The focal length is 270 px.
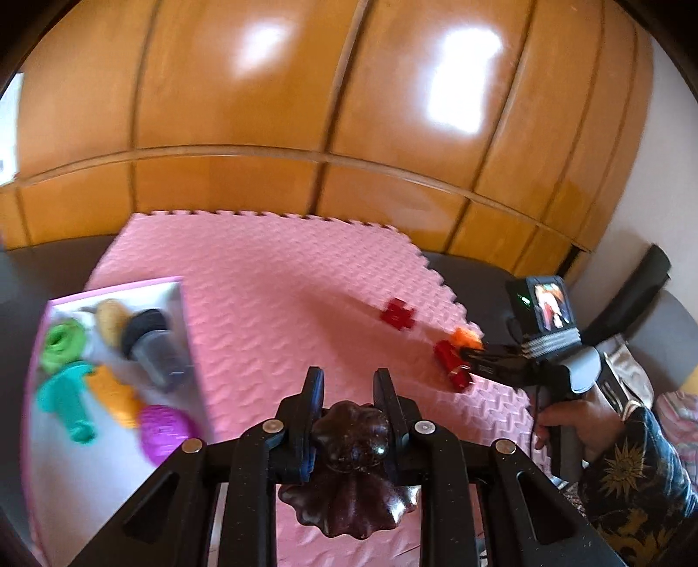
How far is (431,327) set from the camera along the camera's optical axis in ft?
1.227

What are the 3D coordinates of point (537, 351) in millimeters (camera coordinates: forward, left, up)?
(192, -168, -42)

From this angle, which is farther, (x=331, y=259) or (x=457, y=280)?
(x=457, y=280)

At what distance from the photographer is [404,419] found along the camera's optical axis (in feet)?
0.258

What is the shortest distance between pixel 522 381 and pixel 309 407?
0.209 m

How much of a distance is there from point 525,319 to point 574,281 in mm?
1333

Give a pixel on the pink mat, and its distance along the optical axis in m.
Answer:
(271, 279), 0.357 m

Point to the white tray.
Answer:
(87,471)

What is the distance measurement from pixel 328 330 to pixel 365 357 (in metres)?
0.055

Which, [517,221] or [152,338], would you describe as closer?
[152,338]

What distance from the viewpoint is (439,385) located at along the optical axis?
29.4 cm

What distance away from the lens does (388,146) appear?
0.477 m

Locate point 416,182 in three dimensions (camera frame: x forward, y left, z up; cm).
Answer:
(55.3, -15.7, 27.7)

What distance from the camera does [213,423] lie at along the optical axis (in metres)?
0.193

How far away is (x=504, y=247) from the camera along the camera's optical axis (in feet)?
2.534

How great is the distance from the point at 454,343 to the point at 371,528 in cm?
29.5

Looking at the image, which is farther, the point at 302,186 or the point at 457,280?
the point at 457,280

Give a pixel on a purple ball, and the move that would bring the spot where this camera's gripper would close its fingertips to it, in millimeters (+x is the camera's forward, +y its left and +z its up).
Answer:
(164, 432), offset (6, 125, -53)

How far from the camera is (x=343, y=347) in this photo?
0.302m

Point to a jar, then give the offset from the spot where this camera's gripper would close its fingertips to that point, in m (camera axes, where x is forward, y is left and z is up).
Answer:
(153, 349), offset (0.046, 0.158, -0.002)

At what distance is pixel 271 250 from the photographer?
410mm
